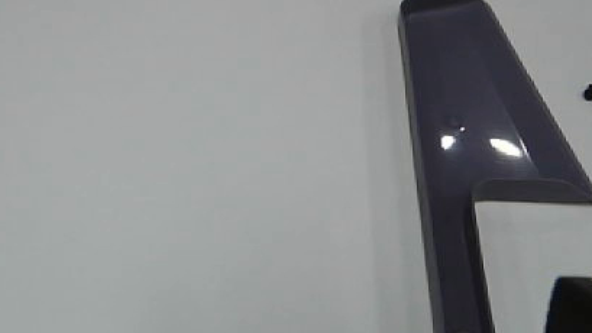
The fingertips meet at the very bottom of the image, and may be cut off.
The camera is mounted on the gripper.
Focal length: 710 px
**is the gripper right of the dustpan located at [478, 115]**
no

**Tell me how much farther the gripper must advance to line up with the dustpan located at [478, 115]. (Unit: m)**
approx. 0.37 m

